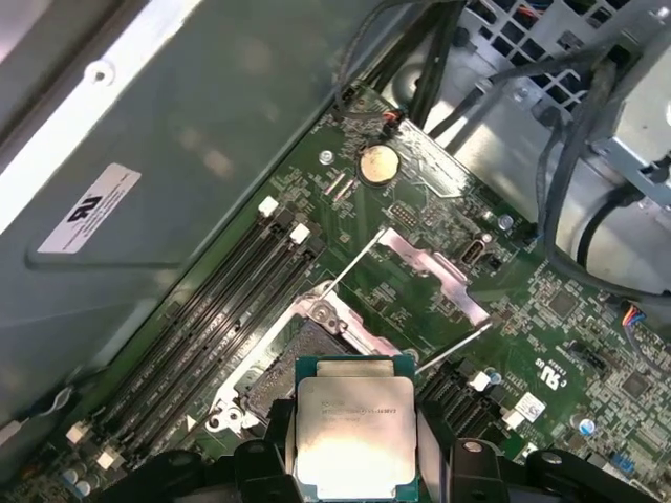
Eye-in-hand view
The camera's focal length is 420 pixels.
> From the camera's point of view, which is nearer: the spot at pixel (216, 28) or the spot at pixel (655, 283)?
The spot at pixel (216, 28).
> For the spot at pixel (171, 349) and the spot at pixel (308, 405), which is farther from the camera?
The spot at pixel (171, 349).
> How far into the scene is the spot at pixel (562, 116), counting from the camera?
23.1 centimetres.
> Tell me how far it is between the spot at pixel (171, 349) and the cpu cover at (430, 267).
14.3 centimetres.
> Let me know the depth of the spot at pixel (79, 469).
21.7 centimetres.
